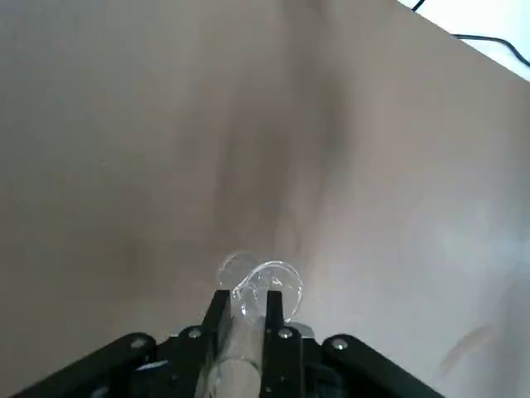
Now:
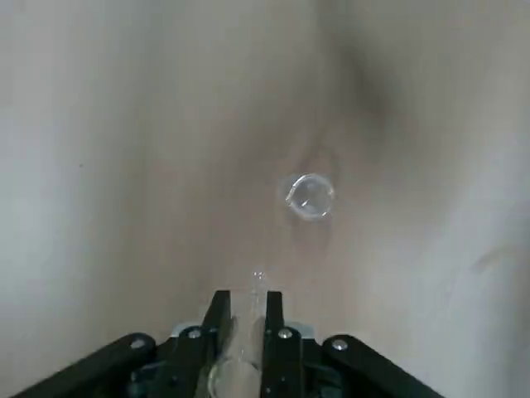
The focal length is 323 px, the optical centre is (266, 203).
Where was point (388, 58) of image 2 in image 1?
[361, 105]
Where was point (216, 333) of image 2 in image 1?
on the gripper
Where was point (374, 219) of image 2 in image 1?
[340, 314]
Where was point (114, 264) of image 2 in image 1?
out of view
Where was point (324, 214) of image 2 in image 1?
hidden
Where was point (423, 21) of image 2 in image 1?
[398, 68]
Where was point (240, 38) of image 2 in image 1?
[163, 49]
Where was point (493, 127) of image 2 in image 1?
[464, 196]
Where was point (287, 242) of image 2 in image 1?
hidden
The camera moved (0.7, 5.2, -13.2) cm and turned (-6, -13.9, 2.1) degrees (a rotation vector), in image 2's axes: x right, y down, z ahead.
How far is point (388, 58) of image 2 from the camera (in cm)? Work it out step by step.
In image 1: (361, 105)
Lens distortion: small
Without the rotation = (361, 105) rotated by (6, 13.9, -2.1) degrees = (456, 47)
Shift in x = 456 − 388 = 68 px
Pixels from centre = 456 − 266 = 190 px
Depth = (focal length × move right − pixels from centre × move ahead) ÷ shift = (323 × 0.7 − 190 × (-13.2)) ÷ 68 = (226.1 − (-2508)) ÷ 68 = 2734.1 ÷ 68 = 40.2 cm
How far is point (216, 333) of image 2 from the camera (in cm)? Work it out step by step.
In image 1: it moves with the camera, so can't triangulate
Depth by eye ≈ 11.7 cm
